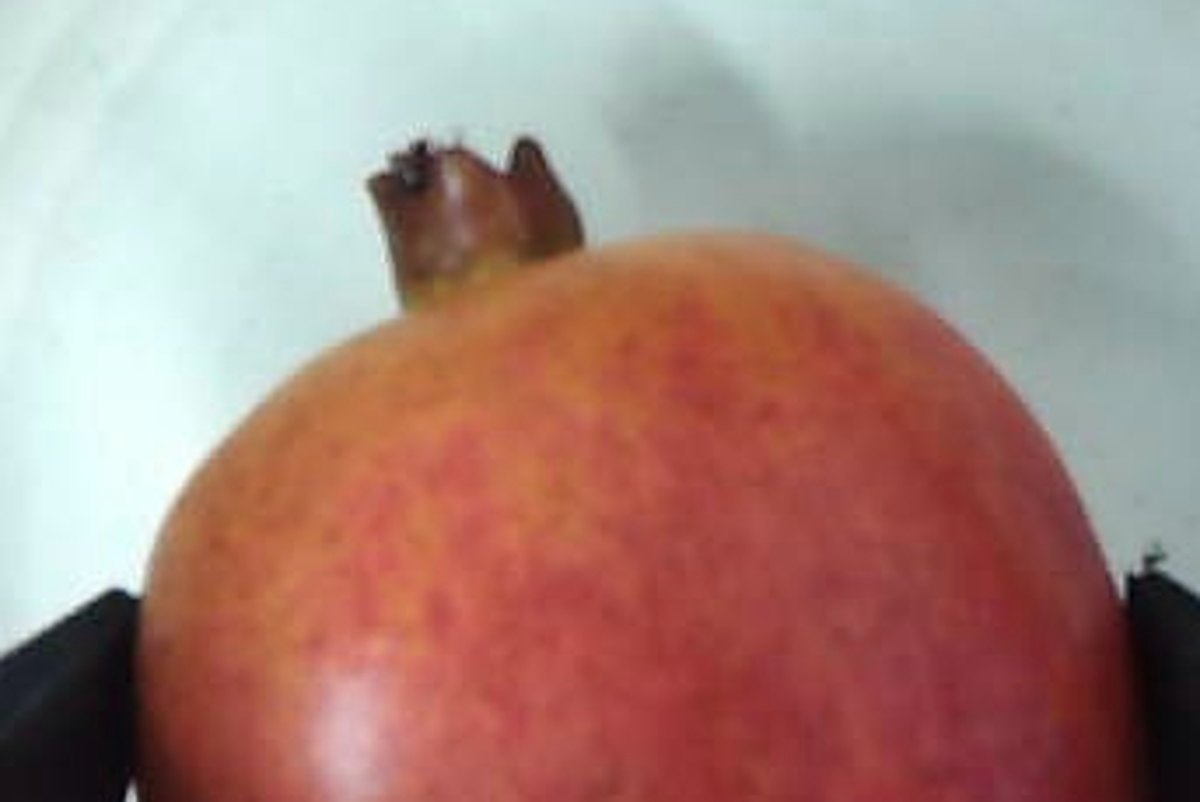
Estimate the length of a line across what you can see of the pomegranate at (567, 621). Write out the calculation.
Physical size ≈ 6.8 cm
Opposite edges: (145, 621), (1121, 621)
Apparent size = 1121 - 145 = 976 px
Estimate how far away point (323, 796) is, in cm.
9.6
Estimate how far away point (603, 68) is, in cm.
17.4
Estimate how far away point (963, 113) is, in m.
0.166
